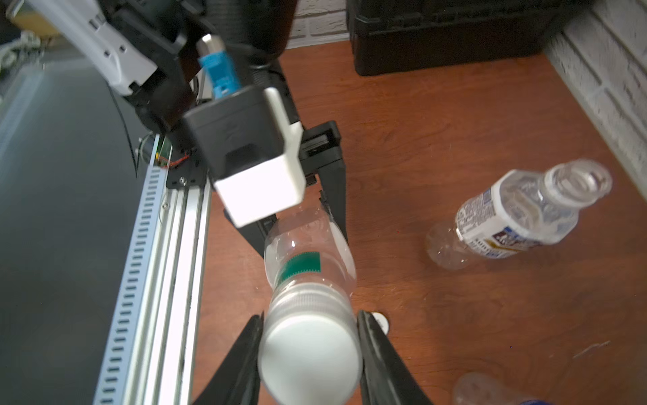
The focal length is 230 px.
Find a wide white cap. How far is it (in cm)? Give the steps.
Pixel: (311, 363)
Opposite edges: (260, 343), (359, 343)
Size in pixels = 359 − 260 = 99 px
Real size ≈ 3.4 cm
Distance from the camera = focal length × real size / size in pixels = 230 × 3.4 / 99 = 7.9 cm
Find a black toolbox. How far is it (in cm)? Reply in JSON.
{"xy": [405, 34], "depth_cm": 40.6}
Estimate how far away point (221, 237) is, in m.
0.377
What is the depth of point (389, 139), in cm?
42.4
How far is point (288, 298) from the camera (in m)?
0.086
